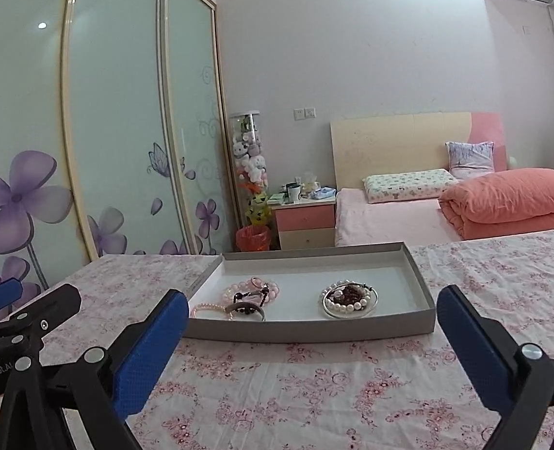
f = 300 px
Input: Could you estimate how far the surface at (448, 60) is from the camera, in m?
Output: 1.900 m
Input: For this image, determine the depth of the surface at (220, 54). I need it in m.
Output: 2.293 m
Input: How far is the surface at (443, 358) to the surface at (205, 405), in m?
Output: 0.243 m
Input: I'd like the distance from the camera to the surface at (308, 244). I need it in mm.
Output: 2238 mm
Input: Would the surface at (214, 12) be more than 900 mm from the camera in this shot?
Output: yes
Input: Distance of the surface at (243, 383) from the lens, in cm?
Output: 27.7 cm
